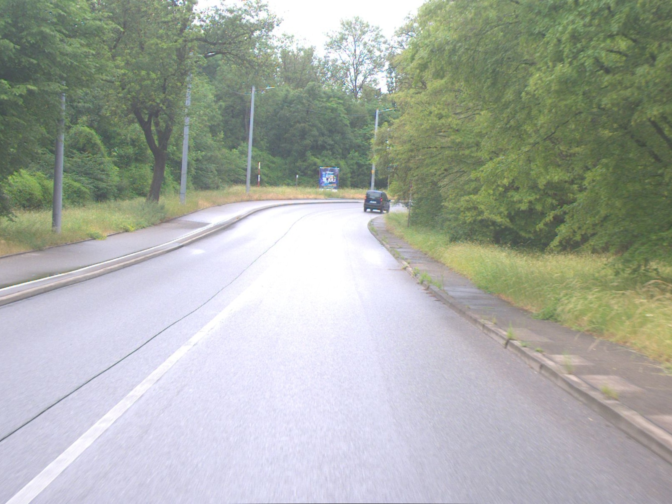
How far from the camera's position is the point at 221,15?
226 ft

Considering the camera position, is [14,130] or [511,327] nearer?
[511,327]

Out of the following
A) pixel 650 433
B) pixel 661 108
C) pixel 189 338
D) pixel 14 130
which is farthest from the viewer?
pixel 14 130

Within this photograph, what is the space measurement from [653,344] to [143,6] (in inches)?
1974

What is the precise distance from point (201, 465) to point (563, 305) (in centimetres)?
1462

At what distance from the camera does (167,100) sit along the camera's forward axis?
65.4 meters

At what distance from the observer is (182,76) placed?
66.4 meters

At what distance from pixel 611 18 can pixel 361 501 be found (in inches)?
665

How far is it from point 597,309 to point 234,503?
13.0 metres

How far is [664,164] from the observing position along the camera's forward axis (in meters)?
27.5

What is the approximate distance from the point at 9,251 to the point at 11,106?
5.58 m

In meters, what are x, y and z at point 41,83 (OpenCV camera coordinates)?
(-7.95, -4.52, 38.95)

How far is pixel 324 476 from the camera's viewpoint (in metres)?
8.90

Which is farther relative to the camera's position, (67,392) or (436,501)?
(67,392)

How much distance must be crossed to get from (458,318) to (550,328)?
3334 mm

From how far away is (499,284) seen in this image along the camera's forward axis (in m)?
33.0

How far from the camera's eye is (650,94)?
22785 mm

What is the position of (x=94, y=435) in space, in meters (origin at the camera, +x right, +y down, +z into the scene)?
(-1.73, 1.30, 10.32)

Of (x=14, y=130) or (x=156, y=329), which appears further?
(x=14, y=130)

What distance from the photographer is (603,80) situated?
23.6 meters

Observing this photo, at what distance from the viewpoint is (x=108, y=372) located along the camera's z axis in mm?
14424

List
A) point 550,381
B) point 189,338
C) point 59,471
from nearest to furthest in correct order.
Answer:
point 59,471, point 550,381, point 189,338

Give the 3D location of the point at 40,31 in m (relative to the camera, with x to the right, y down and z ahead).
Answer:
(-7.94, -5.88, 38.69)
